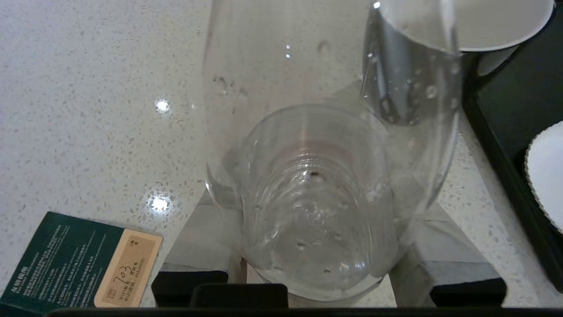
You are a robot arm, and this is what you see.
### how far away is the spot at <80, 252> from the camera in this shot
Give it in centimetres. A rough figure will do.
Relative to the camera, the spot at <80, 252> sits at a depth of 21 centimetres.

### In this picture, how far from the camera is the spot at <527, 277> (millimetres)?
The spot at <527, 277> has a depth from the camera of 183 millimetres.

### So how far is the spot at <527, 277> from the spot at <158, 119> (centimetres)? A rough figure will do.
The spot at <527, 277> and the spot at <158, 119> sit about 30 centimetres from each other.

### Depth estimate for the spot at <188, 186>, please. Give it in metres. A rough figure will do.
The depth of the spot at <188, 186> is 0.23 metres.

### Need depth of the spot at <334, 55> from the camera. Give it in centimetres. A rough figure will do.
Relative to the camera, the spot at <334, 55> sits at a depth of 28 centimetres.

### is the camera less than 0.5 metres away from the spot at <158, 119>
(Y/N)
Y

